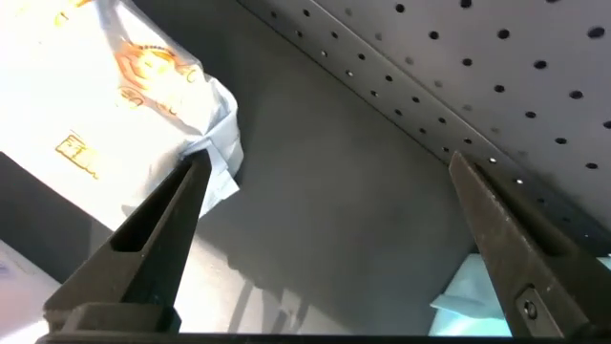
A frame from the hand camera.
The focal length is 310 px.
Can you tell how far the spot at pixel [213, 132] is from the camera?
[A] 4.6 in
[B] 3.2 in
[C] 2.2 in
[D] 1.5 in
A
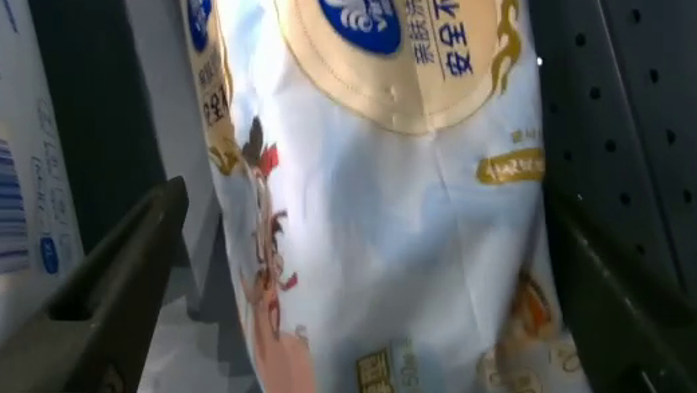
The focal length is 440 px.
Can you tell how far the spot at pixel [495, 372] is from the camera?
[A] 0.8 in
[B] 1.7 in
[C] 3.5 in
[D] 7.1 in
C
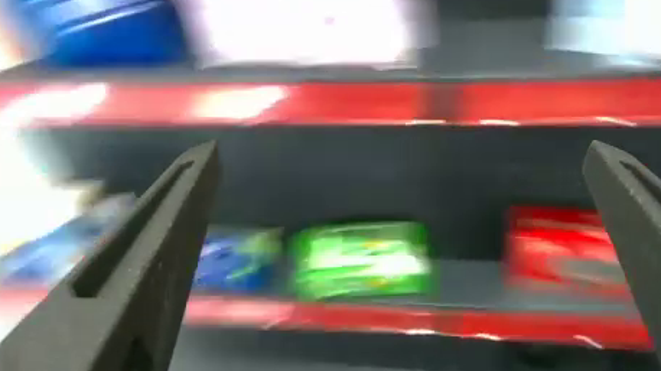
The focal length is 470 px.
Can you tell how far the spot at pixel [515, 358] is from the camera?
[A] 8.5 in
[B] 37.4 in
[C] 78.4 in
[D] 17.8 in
B
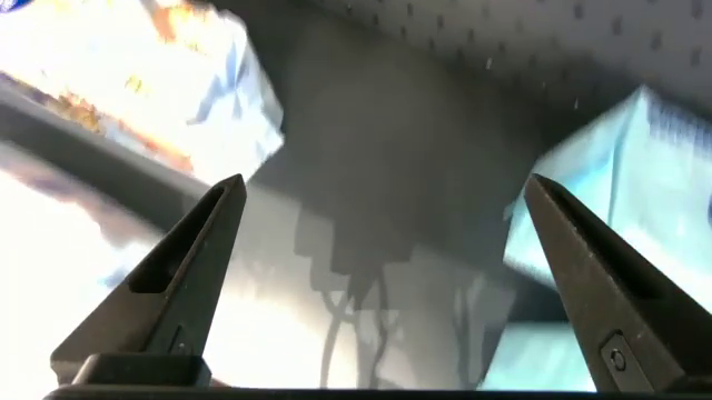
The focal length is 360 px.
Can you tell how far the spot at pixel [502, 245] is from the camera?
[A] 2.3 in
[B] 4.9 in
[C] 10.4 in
C
